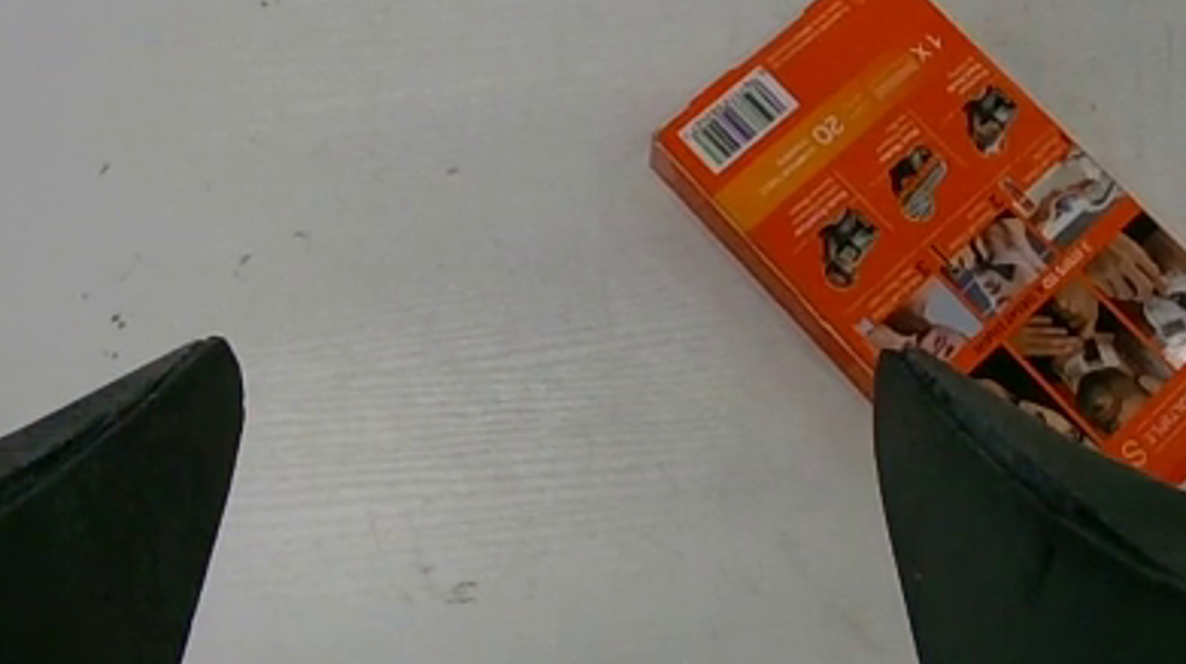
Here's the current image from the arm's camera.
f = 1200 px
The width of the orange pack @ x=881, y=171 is 10 centimeters.
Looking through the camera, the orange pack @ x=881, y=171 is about 36 centimeters away.
